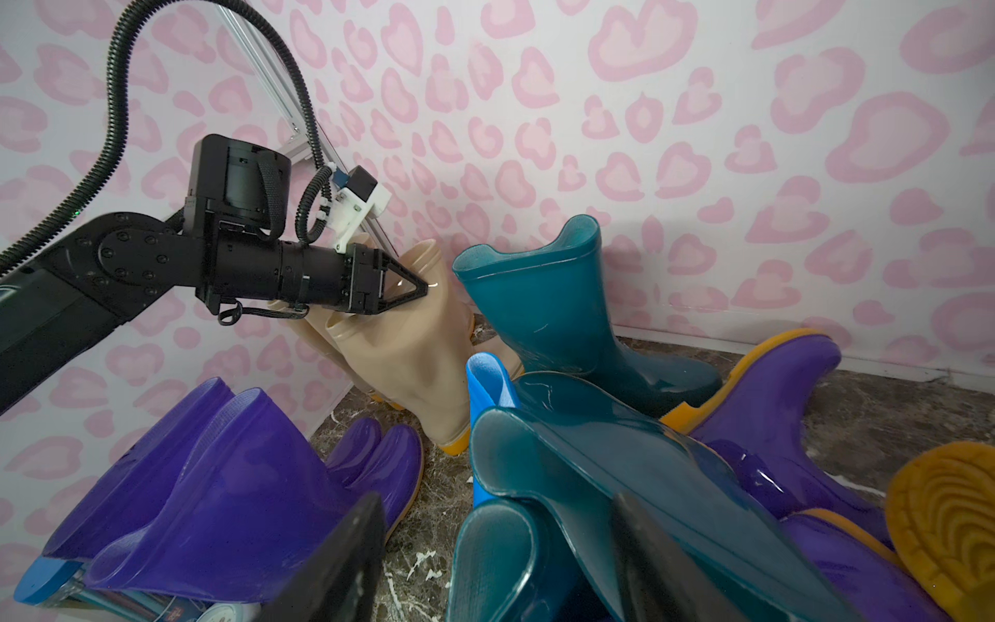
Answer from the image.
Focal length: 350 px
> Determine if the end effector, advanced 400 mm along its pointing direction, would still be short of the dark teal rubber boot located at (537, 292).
Nope
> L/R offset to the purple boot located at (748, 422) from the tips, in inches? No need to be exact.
About 10 in to the right, I think.
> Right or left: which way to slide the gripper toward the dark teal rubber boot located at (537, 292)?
The answer is right.
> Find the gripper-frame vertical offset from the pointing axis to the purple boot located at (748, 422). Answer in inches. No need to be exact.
The up/down offset of the purple boot located at (748, 422) from the tool axis, in the end effector's frame, is 6 in down.
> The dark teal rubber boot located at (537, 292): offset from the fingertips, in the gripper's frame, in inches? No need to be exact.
The gripper should go 2 in to the right, 2 in down and 10 in forward.
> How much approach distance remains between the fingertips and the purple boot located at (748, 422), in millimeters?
Something like 206 mm.
